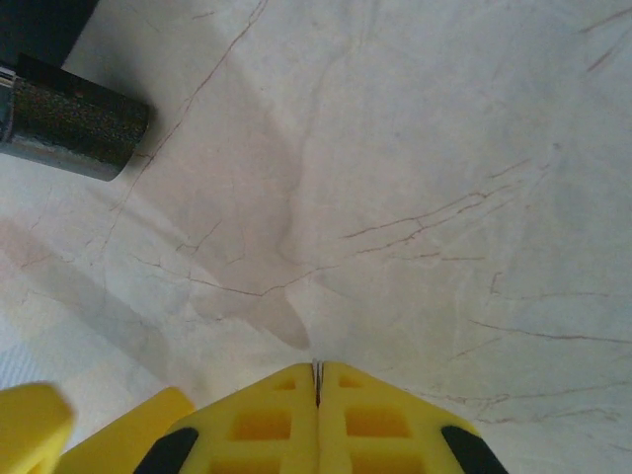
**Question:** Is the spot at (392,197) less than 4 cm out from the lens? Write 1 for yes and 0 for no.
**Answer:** 0

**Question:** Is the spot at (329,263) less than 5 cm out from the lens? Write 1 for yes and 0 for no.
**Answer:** 0

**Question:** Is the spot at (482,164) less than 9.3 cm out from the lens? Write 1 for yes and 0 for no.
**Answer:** 1

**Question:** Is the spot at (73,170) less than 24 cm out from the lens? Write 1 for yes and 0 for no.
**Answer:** 1

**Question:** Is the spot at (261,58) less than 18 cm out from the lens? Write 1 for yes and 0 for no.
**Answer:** 1

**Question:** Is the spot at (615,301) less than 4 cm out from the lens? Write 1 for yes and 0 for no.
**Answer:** 0

